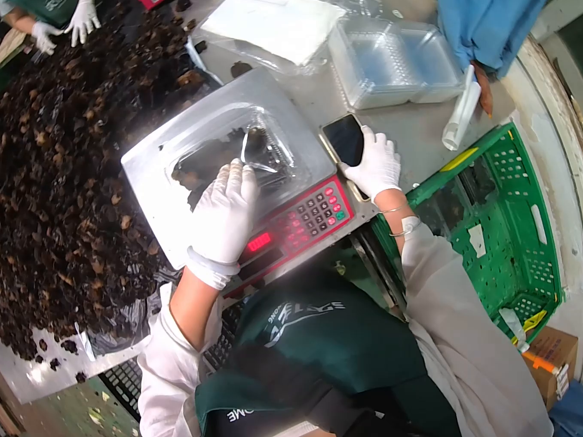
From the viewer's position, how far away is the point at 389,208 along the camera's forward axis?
40.4cm

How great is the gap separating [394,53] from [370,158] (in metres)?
0.241

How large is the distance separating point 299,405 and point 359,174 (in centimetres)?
35.6

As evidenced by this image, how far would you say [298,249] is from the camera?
45.7 cm

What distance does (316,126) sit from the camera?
489 millimetres

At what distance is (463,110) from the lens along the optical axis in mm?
437

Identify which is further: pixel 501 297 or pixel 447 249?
pixel 501 297

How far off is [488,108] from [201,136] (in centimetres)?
64.4

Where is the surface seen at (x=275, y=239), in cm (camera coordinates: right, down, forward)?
(-2.6, 3.5, 43.4)

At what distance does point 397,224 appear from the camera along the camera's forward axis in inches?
15.47

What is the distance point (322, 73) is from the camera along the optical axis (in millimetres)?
493

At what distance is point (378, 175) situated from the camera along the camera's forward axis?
0.419 metres

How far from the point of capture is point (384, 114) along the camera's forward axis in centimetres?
49.1

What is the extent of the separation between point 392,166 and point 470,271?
1.658 ft

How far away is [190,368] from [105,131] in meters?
0.453

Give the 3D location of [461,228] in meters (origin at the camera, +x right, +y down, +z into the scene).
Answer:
(0.496, 0.032, 0.657)

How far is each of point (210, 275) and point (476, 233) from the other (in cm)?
73.7

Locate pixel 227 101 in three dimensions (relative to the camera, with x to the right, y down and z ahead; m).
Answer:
(-0.102, -0.184, 0.379)

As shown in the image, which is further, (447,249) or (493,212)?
(493,212)

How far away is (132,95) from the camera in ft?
1.389
